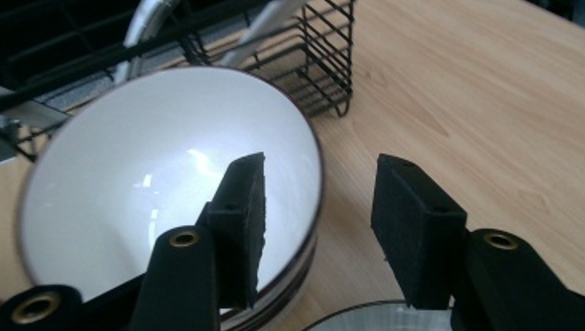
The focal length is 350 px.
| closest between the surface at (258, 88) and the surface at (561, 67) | the surface at (258, 88) |
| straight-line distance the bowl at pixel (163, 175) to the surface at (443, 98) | 9.4 inches |
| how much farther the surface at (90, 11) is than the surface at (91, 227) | 27.3 inches |
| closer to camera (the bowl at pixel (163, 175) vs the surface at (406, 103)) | the bowl at pixel (163, 175) |
